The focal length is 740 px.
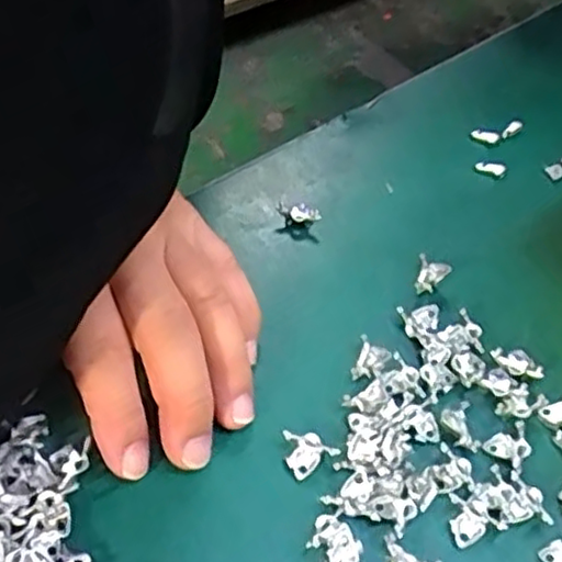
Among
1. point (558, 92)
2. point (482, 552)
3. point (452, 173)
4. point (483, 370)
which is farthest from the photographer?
point (558, 92)

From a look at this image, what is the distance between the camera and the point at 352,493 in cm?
22.8

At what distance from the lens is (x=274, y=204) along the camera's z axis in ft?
1.013

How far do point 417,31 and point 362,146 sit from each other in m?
1.436

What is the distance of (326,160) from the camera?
1.100 feet

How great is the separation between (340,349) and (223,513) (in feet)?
0.246

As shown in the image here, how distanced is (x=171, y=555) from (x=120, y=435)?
39mm

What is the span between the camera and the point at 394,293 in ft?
0.948

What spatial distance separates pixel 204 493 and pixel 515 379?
4.45 inches

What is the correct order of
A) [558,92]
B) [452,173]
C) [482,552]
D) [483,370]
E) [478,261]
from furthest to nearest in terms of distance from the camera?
[558,92]
[452,173]
[478,261]
[483,370]
[482,552]

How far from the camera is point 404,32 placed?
168.6 centimetres

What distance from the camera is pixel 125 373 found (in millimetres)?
230

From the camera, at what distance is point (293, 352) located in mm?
272

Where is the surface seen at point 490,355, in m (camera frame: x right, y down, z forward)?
(0.074, 0.026, 0.264)

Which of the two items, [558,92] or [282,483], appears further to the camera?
[558,92]

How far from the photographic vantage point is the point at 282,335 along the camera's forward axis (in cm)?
27.8

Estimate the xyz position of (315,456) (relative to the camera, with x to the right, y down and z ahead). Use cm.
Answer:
(1.1, 5.6, 23.6)

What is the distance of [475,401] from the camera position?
25.4 cm

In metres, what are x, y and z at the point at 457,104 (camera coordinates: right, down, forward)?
(0.085, -0.085, 0.360)

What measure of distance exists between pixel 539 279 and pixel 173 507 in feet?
0.549

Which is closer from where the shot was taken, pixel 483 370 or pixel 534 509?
pixel 534 509

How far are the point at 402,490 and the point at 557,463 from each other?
5.5 centimetres
